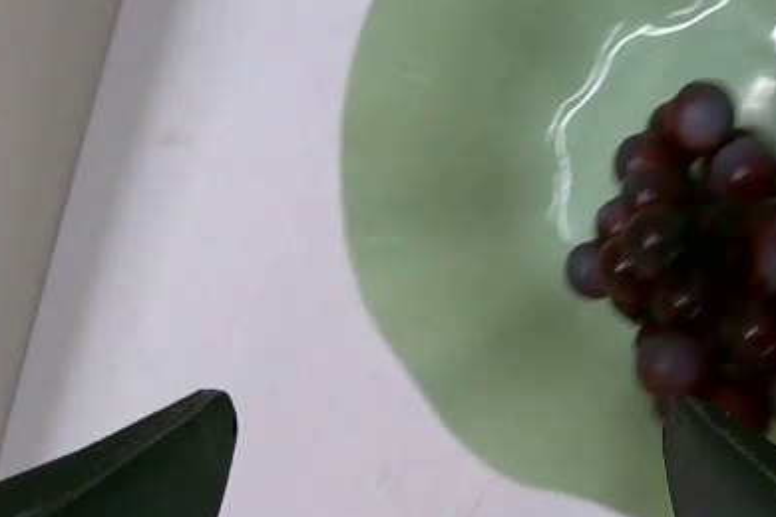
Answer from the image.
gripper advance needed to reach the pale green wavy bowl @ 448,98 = 0.161 m
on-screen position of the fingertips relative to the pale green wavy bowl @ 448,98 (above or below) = below
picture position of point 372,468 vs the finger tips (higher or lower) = lower
